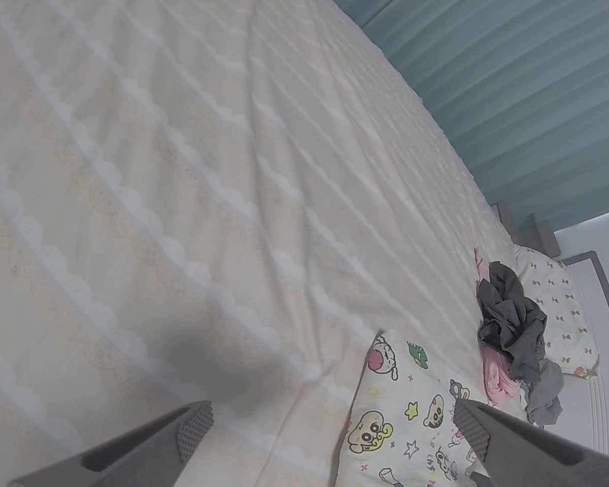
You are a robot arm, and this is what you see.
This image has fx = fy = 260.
Quick one: the point at (143,209) or the point at (267,62), which is farther out from the camera? Answer: I think the point at (267,62).
Is the point at (345,120) more distant from the camera than 90 cm? Answer: no
Let me know the depth of the point at (322,350). Answer: It's roughly 25.4 cm from the lens.
Range to the point at (93,220)? Answer: Somewhere near 17.4 cm.
